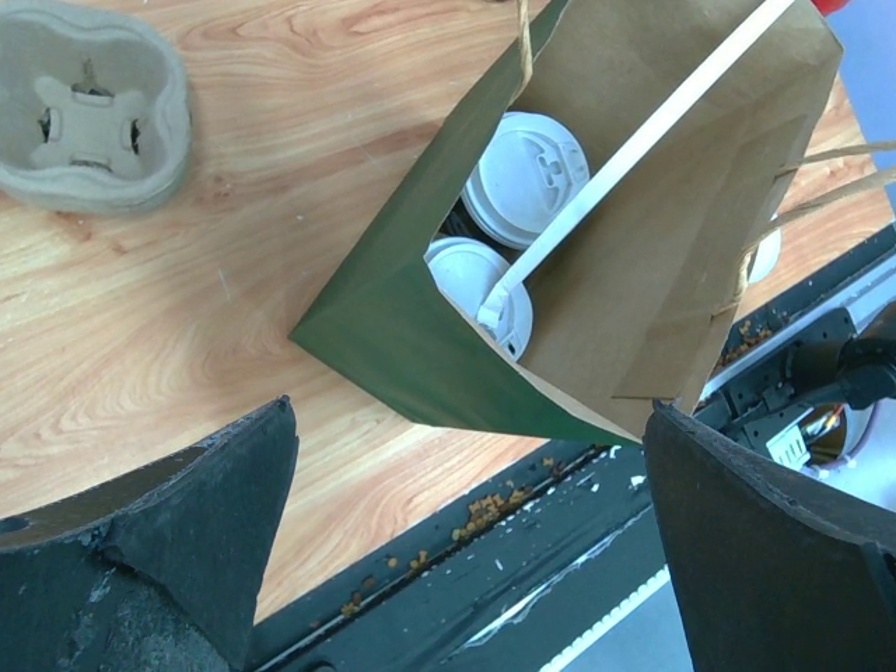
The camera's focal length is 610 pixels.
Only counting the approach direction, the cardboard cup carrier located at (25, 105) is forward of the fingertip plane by 22.6 cm.
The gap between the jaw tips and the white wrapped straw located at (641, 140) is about 20.2 cm.
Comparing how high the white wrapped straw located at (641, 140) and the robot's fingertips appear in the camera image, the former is higher.
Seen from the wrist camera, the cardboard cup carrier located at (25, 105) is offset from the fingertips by 24.7 cm to the left.
